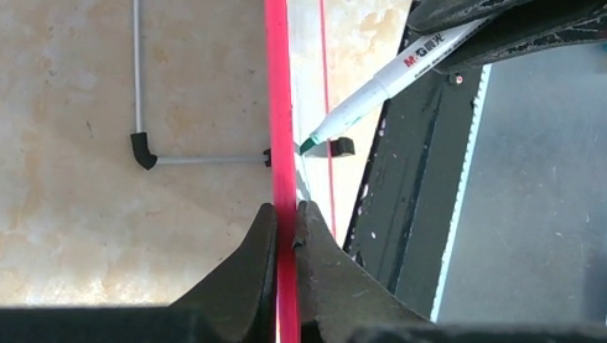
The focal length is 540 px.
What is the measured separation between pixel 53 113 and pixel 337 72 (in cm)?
23.9

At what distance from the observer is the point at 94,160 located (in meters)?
0.34

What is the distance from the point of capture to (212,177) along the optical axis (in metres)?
0.39

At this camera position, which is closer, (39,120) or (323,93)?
(39,120)

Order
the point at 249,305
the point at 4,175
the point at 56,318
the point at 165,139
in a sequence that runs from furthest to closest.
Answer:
1. the point at 165,139
2. the point at 4,175
3. the point at 249,305
4. the point at 56,318

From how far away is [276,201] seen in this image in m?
0.15

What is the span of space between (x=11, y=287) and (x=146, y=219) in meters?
0.09

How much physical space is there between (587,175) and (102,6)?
2.096 ft

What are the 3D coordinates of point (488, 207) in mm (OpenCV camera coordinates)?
(198, 38, 582)

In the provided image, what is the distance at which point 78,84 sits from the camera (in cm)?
33.5

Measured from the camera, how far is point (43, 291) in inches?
12.51

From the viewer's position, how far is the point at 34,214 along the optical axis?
31.6 cm

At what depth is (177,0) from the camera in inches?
14.93

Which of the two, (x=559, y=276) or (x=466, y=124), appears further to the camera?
(x=559, y=276)

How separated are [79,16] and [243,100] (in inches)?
5.11

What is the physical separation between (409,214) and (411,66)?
1.146 ft

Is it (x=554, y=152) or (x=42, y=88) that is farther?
(x=554, y=152)

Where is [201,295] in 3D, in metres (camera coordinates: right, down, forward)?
(-0.016, 0.019, 0.084)

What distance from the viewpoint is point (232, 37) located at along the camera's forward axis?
40.6cm

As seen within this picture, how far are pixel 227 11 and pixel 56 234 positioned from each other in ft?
0.66

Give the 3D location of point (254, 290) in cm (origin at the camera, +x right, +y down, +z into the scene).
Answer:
(-0.8, 1.9, 8.6)

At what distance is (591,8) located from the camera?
0.485 feet

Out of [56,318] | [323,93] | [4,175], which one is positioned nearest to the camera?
[56,318]
